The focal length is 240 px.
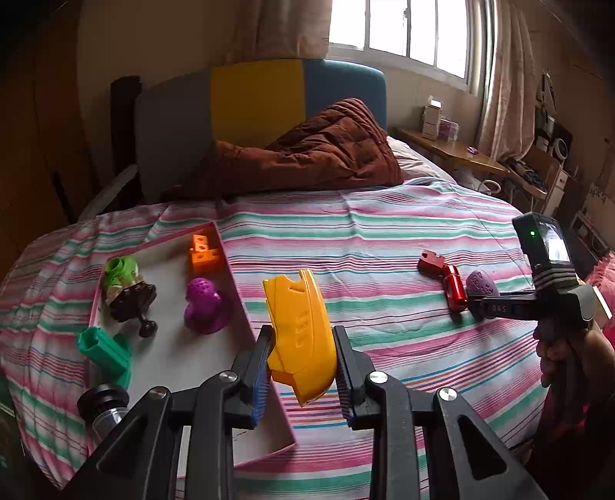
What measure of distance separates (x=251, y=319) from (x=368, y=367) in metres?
0.172

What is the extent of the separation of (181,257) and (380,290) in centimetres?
26.9

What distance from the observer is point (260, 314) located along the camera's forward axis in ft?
0.795

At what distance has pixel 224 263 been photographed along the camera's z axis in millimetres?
273

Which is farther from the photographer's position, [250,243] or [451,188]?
[451,188]

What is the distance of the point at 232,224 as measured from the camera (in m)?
0.363

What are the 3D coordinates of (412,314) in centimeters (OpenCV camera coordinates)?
(12.8, 5.3, 25.0)

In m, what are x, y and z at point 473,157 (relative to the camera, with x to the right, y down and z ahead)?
(0.834, -0.540, 0.832)

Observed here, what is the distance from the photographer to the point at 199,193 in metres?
0.410

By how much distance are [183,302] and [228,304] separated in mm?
58

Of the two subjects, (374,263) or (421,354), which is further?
(374,263)

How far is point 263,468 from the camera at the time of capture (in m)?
0.131

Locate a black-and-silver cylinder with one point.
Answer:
[104, 408]

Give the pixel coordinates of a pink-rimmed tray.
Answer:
(186,365)

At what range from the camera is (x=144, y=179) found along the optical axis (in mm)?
827

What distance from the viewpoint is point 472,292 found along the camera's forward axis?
10.02 inches

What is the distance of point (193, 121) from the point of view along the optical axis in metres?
0.740

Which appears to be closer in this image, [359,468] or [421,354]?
[359,468]

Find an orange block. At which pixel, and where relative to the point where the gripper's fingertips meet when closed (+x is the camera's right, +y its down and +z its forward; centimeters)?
(204, 252), offset (-12.2, -5.5, 14.7)

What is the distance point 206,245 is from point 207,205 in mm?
160
